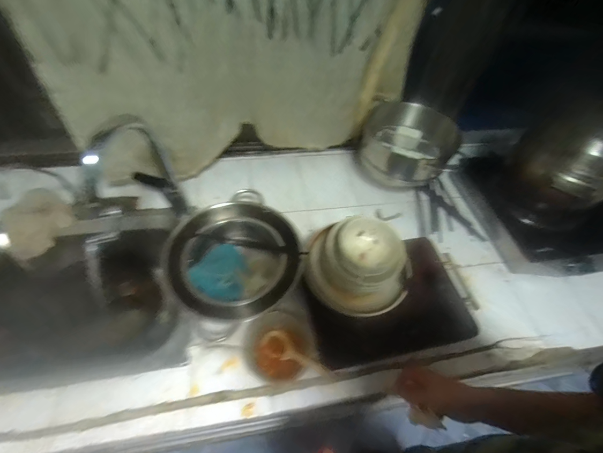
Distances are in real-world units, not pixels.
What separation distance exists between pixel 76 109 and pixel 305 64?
49.7 centimetres

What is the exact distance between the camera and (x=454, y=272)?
73.8 cm

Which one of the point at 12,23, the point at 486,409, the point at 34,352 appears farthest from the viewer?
the point at 34,352

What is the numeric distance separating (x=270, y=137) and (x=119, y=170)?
398 millimetres

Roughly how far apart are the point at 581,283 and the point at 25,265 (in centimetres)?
138.8

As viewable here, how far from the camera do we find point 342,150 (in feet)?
3.111

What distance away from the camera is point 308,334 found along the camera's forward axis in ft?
2.017

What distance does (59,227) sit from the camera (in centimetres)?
73.5

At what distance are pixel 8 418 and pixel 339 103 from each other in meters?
0.941

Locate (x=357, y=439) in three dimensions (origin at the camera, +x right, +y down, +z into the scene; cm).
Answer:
(20.5, 77.7, 110.4)

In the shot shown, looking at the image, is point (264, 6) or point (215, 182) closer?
point (264, 6)

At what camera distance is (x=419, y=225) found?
32.85 inches

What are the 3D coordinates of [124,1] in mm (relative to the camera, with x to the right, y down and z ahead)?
(-303, -383, 516)

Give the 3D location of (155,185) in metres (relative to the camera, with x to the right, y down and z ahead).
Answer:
(-0.358, -0.099, 0.741)

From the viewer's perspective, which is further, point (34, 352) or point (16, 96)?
point (16, 96)

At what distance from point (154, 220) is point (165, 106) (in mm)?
278

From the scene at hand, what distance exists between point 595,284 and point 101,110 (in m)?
1.204

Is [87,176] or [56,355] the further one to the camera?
[87,176]

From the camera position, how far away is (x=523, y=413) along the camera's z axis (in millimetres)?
417

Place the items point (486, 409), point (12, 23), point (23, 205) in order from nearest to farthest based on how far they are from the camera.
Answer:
point (486, 409), point (12, 23), point (23, 205)

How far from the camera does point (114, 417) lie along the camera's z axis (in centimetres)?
53.2

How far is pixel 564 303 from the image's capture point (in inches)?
28.70

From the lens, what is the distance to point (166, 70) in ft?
1.994
